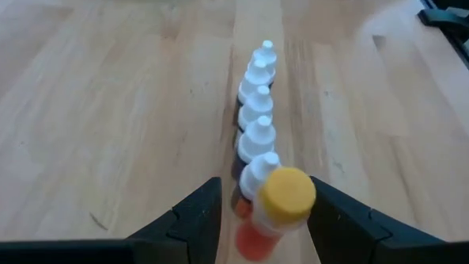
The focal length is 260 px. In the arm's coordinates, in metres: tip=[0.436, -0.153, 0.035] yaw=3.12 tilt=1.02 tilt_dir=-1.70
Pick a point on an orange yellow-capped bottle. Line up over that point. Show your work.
Orange yellow-capped bottle: at (270, 213)
Where the gripper would land: (260, 185)
Error right in the image ≈ -0.004 m
Error up in the image ≈ -0.021 m
Image right, in the arm's axes = (cos(yaw), sin(yaw)) = (cos(3.12), sin(3.12)) = (-1.000, 0.022)
Image up, in the arm's axes = (-sin(yaw), cos(yaw)) = (-0.022, -1.000)
Move = error right * image right + error up * image up = -0.004 * (-1.000, 0.022) + (-0.021) * (-0.022, -1.000) = (0.004, 0.021) m
Target = tip + move = (0.436, -0.153) + (0.004, 0.021) = (0.440, -0.132) m
Length of the move = sqrt(0.004^2 + 0.021^2) = 0.021 m
Lined up before moving (within 0.02 m)? 0.021 >= 0.02, so no
